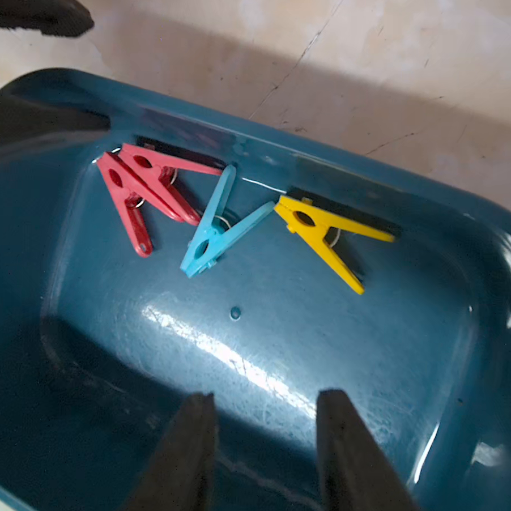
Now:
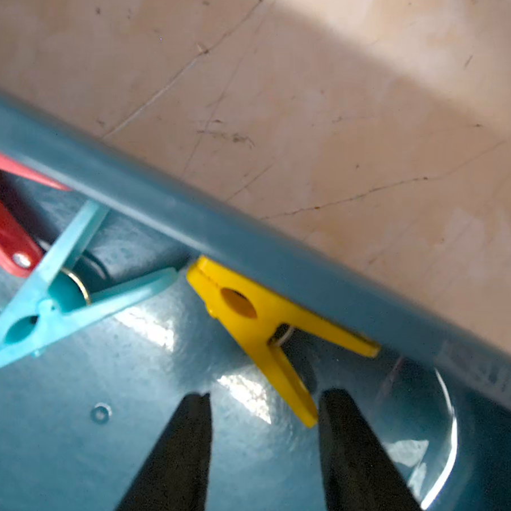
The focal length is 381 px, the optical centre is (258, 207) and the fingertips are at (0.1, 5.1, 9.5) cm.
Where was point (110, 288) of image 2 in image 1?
[240, 221]
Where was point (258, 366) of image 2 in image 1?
[322, 258]
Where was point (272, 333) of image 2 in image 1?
[326, 233]
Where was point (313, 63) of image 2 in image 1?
[334, 81]
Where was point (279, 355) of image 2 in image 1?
[333, 253]
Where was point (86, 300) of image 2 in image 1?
[230, 228]
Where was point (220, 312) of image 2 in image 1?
[295, 226]
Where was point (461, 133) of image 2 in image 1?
[430, 103]
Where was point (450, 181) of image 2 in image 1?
[428, 133]
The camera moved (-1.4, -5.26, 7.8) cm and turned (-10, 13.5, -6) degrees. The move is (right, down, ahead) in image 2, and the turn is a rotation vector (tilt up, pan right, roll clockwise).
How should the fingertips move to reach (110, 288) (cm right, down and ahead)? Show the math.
Same point in image 1: (240, 221)
Lens distortion: small
Corrected for the turn = (240, 221) rotated by (10, -13.5, 6) degrees = (149, 146)
Parallax in y = 146 − 288 = -142 px
Pixels from centre = 146 − 207 = -61 px
Depth = (focal length × move down − pixels from centre × move ahead) ÷ parallax = (381 × (-5.26) − (-61) × 7.8) ÷ (-142) = (-2004.06 − (-475.8)) ÷ (-142) = -1528.26 ÷ (-142) = 10.8 cm
Right of the camera ≈ -4.2 cm
Down from the camera ≈ 2.1 cm
Offset = (right, down, depth) − fingertips = (-4.2, 2.1, 10.8) − (0.1, 5.1, 9.5) = (-4.3, -3.0, 1.3) cm
Would closing now pinch that exact spot? no
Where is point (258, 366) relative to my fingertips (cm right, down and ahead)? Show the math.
Same point in image 1: (322, 258)
Lens distortion: small
Corrected for the turn = (322, 258) rotated by (10, -13.5, 6) degrees = (229, 192)
Parallax in y = 192 − 366 = -174 px
Pixels from centre = 192 − 207 = -15 px
Depth = (focal length × move down − pixels from centre × move ahead) ÷ parallax = (381 × (-5.26) − (-15) × 7.8) ÷ (-174) = (-2004.06 − (-117)) ÷ (-174) = -1887.06 ÷ (-174) = 10.8 cm
Right of the camera ≈ 0.0 cm
Down from the camera ≈ 4.2 cm
Offset = (right, down, depth) − fingertips = (0.0, 4.2, 10.8) − (0.1, 5.1, 9.5) = (-0.1, -0.9, 1.3) cm
Would closing now pinch that exact spot? no
